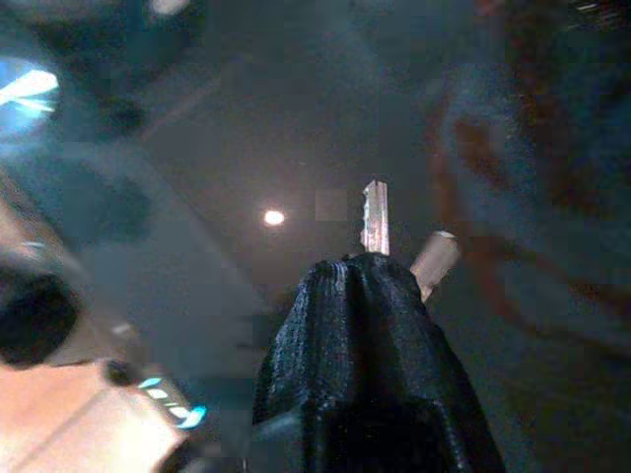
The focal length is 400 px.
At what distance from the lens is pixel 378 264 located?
8.7 centimetres

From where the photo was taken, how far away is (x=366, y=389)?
6.2 cm

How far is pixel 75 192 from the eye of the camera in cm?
12.2

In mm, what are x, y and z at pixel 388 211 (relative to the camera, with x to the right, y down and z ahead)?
(24, -7, 128)

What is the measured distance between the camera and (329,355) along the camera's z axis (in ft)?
0.208

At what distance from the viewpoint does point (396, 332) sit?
69 mm

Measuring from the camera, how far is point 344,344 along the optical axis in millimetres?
63

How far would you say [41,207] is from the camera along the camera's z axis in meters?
0.120

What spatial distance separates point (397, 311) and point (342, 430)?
0.079 ft

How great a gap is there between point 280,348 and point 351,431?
18 millimetres

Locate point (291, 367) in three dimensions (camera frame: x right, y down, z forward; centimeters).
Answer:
(-0.4, 2.2, 6.5)

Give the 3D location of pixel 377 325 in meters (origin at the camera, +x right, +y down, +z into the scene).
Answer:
(0.011, 0.016, 0.070)

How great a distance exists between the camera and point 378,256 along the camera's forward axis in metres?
0.091

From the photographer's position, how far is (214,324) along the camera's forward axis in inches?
4.38
